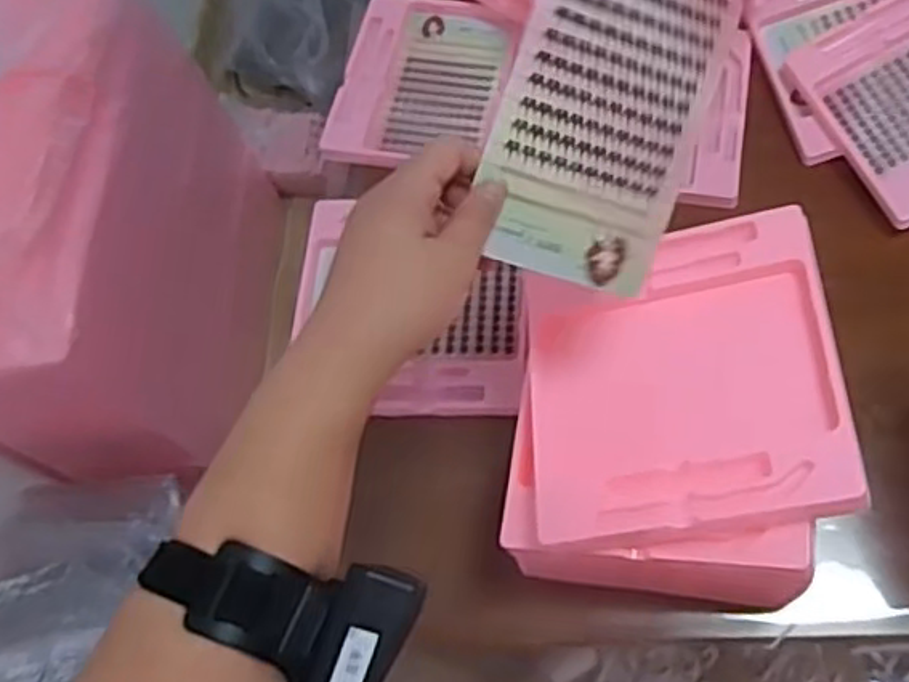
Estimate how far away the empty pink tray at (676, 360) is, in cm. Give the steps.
Endpoints: (529, 408), (840, 362)
True size ≈ 19.4 cm
Size in pixels = √((840 - 529)² + (408 - 362)²) = 314 px
Focal length ≈ 920 px
Distance = focal length · true size / size in pixels = 920 · 19.4 / 314 = 56.8 cm
